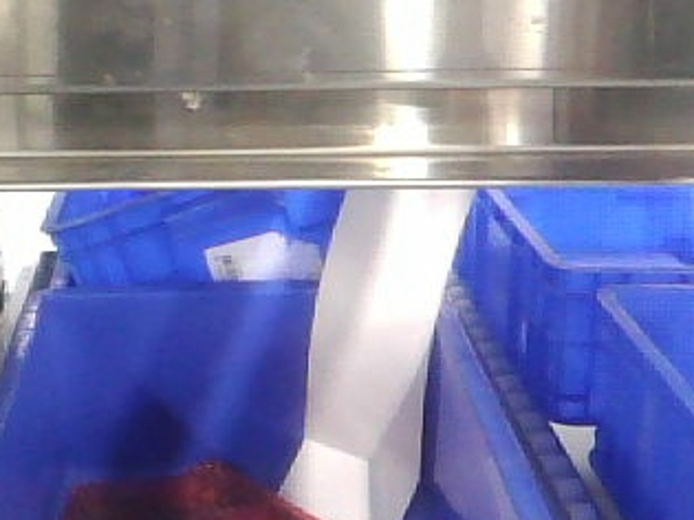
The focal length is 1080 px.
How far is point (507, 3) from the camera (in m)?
0.308
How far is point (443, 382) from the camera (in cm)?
86.3
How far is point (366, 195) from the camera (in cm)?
92.0
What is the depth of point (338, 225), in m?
0.935
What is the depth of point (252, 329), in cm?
92.3
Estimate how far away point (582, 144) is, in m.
0.351
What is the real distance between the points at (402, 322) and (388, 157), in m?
0.557
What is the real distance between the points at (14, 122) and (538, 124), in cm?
16.9
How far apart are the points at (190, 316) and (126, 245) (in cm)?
9.0
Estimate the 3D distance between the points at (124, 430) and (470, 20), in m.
0.727
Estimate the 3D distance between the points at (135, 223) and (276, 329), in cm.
15.4
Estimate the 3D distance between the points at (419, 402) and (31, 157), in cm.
61.0
